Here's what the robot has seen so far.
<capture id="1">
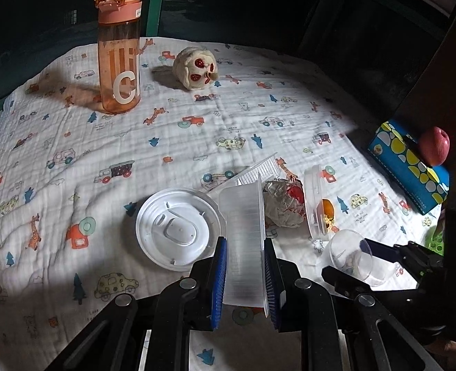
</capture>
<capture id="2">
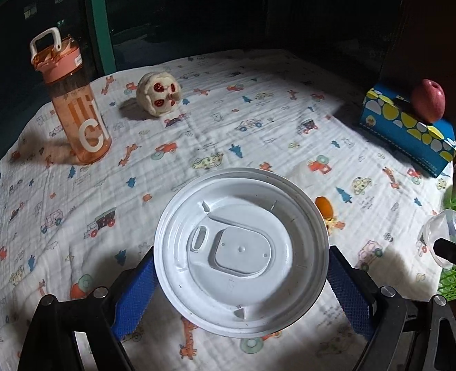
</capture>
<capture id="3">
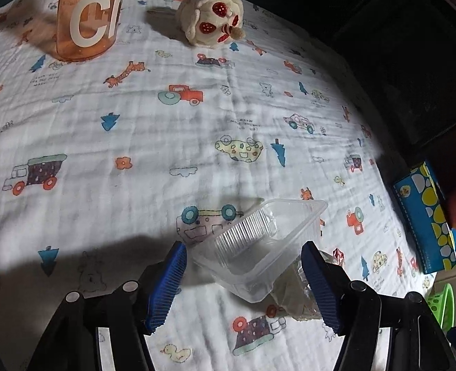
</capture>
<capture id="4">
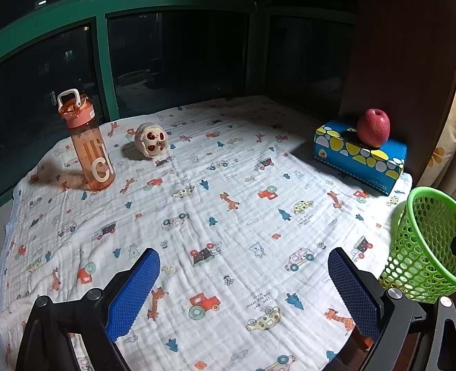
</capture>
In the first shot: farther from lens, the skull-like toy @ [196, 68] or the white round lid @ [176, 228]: The skull-like toy.
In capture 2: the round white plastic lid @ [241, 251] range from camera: 11.2 centimetres.
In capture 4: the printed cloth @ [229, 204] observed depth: 39.6 centimetres.
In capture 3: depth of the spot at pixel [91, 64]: 16.0 centimetres.
